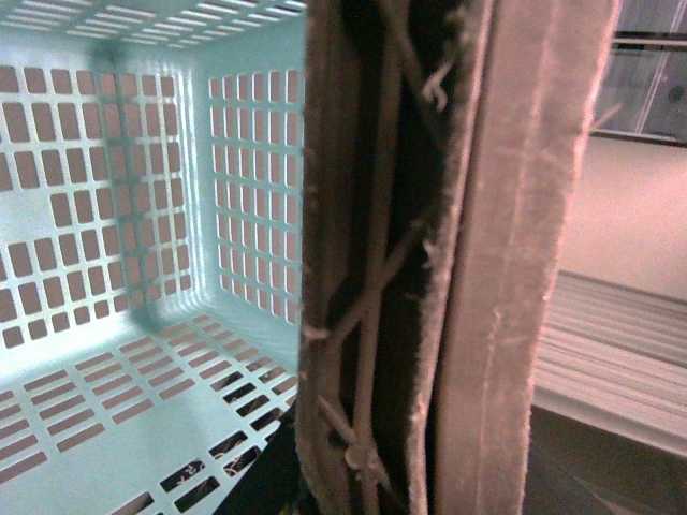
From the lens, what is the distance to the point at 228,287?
358mm

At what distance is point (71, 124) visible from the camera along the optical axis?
265mm

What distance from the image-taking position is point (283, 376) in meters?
0.304

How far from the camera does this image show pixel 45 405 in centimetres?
26.9

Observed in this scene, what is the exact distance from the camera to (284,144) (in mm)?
275

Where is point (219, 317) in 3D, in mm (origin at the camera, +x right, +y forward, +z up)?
(-102, 355, -45)

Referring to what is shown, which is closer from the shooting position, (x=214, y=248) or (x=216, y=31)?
(x=216, y=31)

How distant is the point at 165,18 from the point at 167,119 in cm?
9.0

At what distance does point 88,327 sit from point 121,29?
201 mm

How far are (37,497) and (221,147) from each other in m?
0.239

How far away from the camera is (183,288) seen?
356 mm

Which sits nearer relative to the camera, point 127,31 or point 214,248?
point 127,31

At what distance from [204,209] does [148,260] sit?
58 millimetres

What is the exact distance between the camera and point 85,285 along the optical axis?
0.301 m

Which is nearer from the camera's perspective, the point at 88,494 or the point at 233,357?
the point at 88,494

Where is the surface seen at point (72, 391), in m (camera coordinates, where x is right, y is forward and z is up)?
(-0.178, 0.280, -0.084)

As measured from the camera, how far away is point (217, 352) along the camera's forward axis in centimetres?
32.2
